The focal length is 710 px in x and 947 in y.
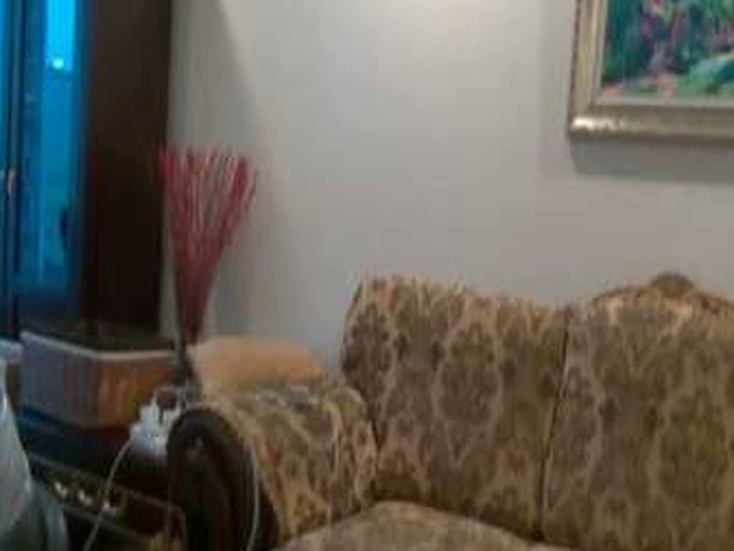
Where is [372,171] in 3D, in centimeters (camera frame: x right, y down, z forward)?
(2.8, -29.0, 274.5)

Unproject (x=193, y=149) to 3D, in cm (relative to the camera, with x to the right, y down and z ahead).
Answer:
(-74.7, -40.3, 323.1)

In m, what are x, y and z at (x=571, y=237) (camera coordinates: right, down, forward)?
(0.683, -0.094, 2.328)

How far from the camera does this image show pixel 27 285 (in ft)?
10.394

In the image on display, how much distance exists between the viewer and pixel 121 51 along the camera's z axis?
3.070 meters

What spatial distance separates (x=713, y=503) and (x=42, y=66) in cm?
286.0

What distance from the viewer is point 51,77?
122.60 inches

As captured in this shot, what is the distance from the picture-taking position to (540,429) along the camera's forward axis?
6.644ft

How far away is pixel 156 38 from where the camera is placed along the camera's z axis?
3.210 metres

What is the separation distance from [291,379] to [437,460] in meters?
0.572

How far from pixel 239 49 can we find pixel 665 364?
203.1 cm

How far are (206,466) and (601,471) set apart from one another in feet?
3.500

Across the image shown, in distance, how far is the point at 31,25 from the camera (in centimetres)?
318.1

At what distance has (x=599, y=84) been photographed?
2.294m

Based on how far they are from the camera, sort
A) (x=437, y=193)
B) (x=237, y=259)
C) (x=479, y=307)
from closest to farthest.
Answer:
1. (x=479, y=307)
2. (x=437, y=193)
3. (x=237, y=259)

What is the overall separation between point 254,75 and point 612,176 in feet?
5.037

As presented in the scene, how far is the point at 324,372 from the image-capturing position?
2.514 meters

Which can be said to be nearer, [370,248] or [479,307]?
[479,307]

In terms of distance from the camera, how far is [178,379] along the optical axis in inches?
101.25

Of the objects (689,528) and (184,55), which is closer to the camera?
(689,528)

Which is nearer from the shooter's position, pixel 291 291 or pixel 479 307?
pixel 479 307

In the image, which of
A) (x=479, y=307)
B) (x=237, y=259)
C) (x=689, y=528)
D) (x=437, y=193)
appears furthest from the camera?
(x=237, y=259)

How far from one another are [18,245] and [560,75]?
2319 millimetres
